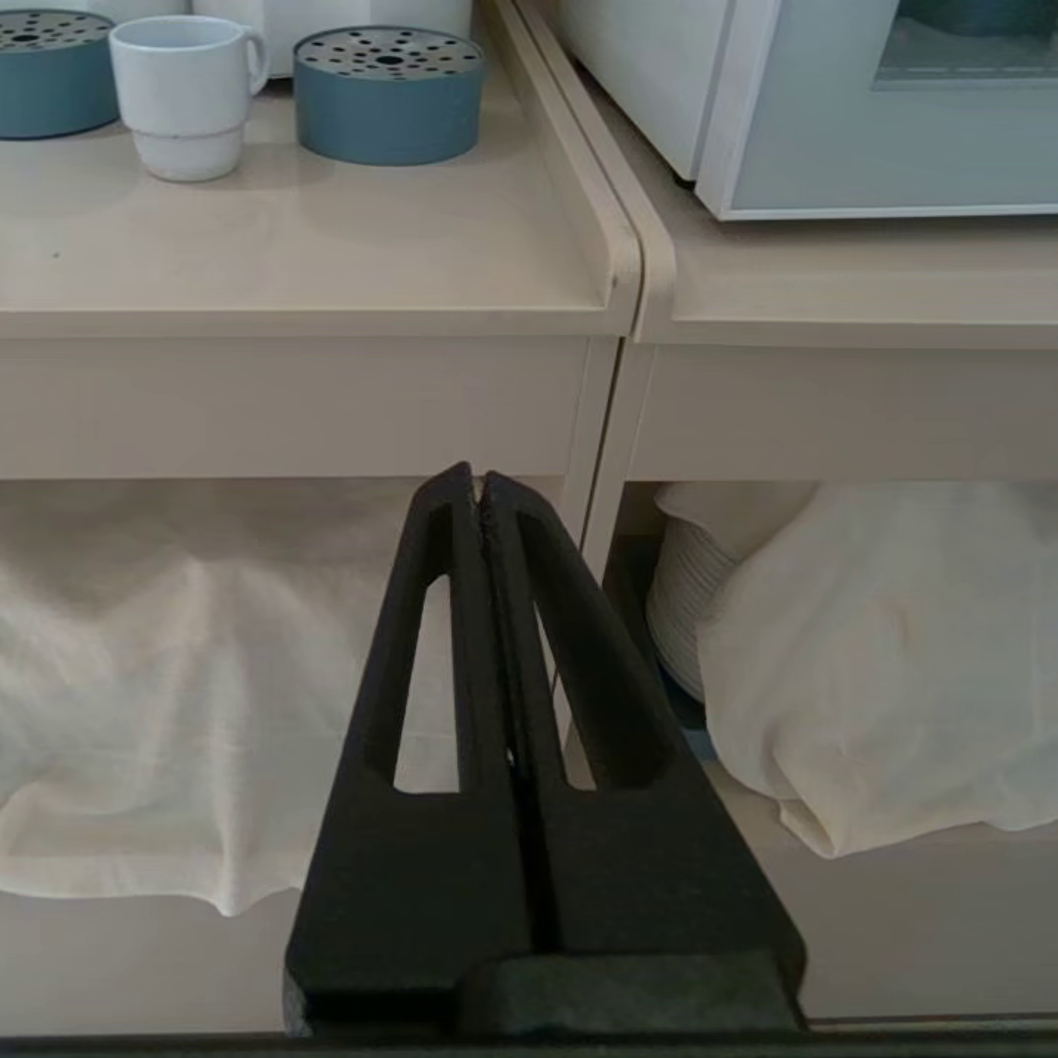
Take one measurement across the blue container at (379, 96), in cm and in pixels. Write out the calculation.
Physical size ≈ 11.0 cm
Opposite edges: (295, 96), (480, 96)
Size in pixels = 480 - 295 = 185 px
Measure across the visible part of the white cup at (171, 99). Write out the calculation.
Physical size ≈ 7.1 cm
Opposite edges: (118, 99), (251, 99)
Size in pixels = 251 - 118 = 133 px
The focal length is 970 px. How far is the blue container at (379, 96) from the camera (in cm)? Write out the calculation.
Depth = focal length * physical size / size in pixels = 970 * 11.0 / 185 = 57.7 cm
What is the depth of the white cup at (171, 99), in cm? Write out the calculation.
Depth = focal length * physical size / size in pixels = 970 * 7.1 / 133 = 51.8 cm
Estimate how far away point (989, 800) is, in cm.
80.1
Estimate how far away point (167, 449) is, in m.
0.50
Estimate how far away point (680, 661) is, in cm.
82.5
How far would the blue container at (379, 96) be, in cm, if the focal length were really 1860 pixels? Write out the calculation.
Depth = focal length * physical size / size in pixels = 1860 * 11.0 / 185 = 110.6 cm
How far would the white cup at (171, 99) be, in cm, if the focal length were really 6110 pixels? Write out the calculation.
Depth = focal length * physical size / size in pixels = 6110 * 7.1 / 133 = 326.2 cm
